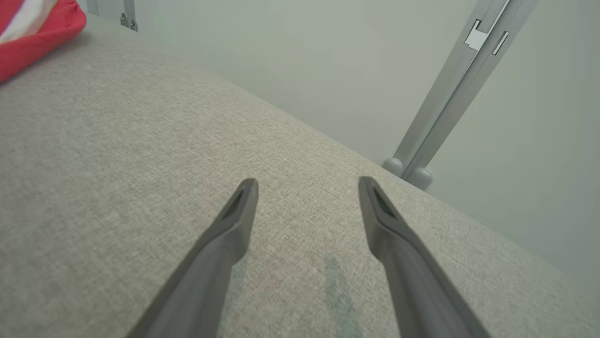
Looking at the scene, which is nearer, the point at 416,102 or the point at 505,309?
the point at 505,309

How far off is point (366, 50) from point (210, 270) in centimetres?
47.4

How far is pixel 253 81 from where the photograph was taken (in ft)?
2.044

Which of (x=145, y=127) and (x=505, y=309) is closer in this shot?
(x=505, y=309)

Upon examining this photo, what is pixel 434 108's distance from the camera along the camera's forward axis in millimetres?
429

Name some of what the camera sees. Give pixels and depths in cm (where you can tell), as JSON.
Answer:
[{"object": "garment", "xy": [17, 27]}, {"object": "metal frame post", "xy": [462, 78], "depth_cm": 39.2}]

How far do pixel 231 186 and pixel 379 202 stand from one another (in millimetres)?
83

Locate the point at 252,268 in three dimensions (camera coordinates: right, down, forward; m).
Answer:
(-0.020, 0.041, 0.106)

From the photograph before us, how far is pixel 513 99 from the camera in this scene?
36.9cm

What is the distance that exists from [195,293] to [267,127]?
16.1 cm

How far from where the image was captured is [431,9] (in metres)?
0.378

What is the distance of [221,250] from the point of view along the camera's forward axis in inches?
3.03

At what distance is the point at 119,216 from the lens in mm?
111

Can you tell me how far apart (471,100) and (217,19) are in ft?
1.923

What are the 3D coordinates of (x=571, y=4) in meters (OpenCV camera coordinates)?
(0.345, -0.208, 0.296)

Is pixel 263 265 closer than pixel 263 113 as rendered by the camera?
Yes

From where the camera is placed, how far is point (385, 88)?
0.459m

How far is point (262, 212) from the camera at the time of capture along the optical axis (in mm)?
131
